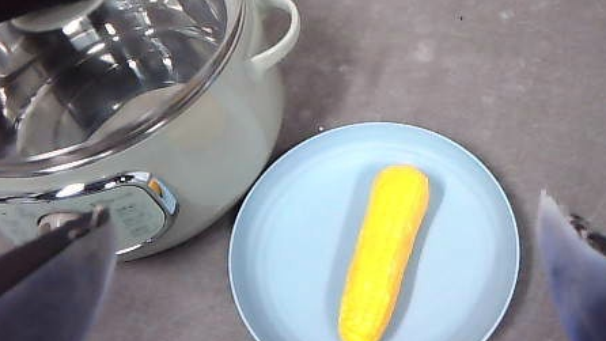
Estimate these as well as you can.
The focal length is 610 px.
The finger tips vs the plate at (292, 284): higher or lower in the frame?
higher

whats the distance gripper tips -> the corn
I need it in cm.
28cm

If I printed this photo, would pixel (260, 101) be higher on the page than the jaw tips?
yes

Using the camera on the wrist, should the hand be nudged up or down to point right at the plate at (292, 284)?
down

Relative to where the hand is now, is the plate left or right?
left

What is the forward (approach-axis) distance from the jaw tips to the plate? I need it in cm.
24cm

